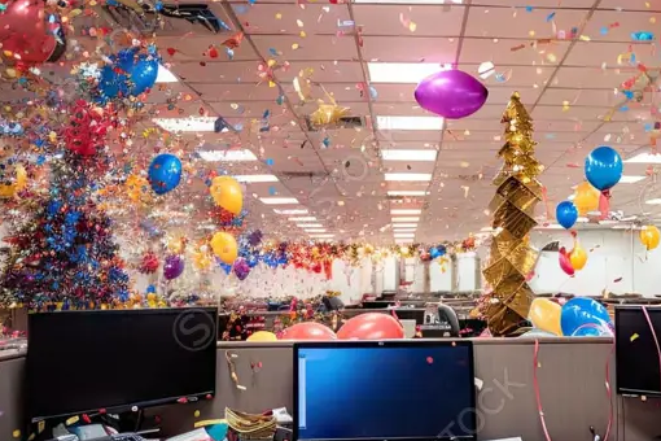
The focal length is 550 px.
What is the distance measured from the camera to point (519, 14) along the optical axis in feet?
11.1

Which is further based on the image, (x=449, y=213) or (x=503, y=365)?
(x=449, y=213)

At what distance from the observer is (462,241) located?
17.8 metres

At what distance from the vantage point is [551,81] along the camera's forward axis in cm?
440

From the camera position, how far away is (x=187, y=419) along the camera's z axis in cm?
208

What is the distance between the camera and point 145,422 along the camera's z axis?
2.10 meters

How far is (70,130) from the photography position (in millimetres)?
3248

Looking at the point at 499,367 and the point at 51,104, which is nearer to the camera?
the point at 499,367

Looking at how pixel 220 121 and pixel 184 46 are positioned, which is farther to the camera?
pixel 220 121

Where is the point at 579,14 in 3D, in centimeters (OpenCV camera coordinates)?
(157, -127, 333)

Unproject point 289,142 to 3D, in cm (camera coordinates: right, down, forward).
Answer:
(-41, -86, 641)

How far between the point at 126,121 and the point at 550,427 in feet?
11.1

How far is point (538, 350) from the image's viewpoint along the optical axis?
1.94 meters

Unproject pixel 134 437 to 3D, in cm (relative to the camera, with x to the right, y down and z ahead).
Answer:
(-60, 68, 176)

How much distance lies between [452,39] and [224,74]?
5.92 feet

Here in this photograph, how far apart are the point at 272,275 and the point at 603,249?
408 inches

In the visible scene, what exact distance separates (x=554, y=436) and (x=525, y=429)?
11 centimetres

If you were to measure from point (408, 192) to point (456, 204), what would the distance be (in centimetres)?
157

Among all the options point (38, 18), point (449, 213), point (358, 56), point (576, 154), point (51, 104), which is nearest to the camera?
point (38, 18)

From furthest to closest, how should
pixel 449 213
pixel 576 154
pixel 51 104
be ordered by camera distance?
pixel 449 213 → pixel 576 154 → pixel 51 104

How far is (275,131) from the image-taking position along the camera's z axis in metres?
6.03

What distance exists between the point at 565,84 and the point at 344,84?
185 cm

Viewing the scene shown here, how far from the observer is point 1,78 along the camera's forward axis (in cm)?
436
